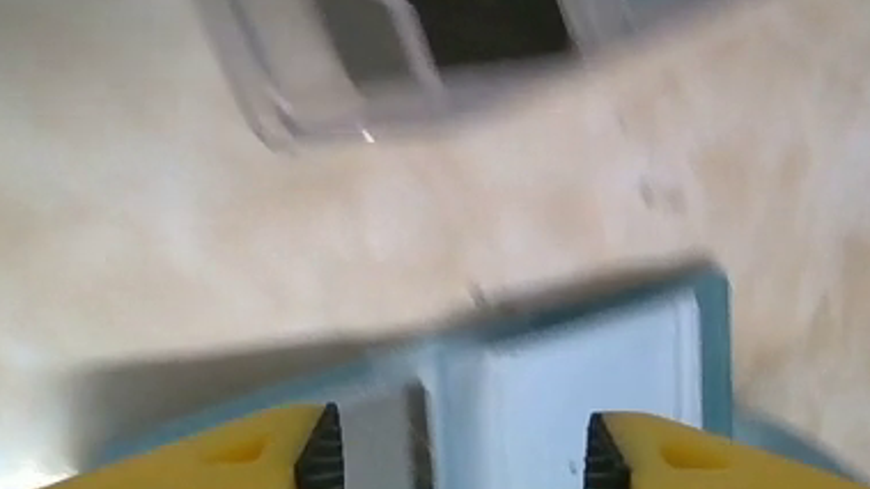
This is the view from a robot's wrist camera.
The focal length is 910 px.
The card holder seen at <577, 391>: how far in front of the fingers, along the direction the hand points, in cm? A rough figure will do.
Answer:
Roughly 9 cm.
Do you need to move left to be aligned with the card holder seen at <577, 391>?
Answer:
No.
